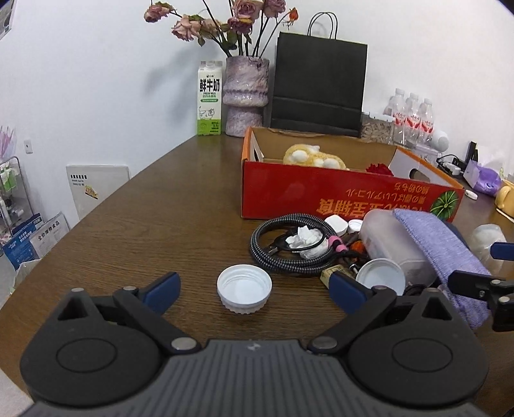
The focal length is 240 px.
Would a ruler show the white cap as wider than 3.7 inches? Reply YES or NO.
NO
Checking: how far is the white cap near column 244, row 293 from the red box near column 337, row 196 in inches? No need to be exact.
Around 6 inches.
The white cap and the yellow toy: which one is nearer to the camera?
The nearer one is the white cap.
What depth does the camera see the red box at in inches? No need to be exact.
The camera is 10 inches from the red box.
